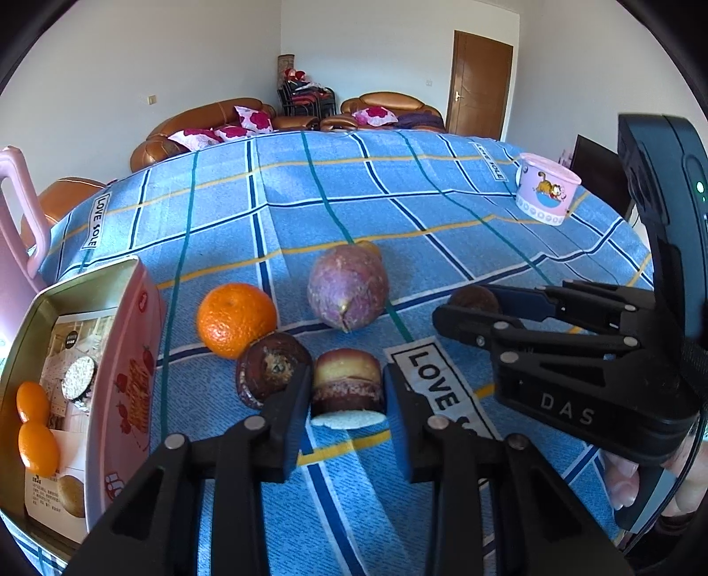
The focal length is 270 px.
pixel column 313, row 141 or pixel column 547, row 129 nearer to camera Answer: Pixel column 313, row 141
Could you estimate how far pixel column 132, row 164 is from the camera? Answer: 60.3 inches
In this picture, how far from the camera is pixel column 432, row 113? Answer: 110.4 inches
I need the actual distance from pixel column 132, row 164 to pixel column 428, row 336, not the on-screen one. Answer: 102.6 inches
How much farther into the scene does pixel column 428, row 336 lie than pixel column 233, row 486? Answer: 4.5 inches
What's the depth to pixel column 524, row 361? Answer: 3.0 inches
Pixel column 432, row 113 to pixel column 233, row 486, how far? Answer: 154.3 inches
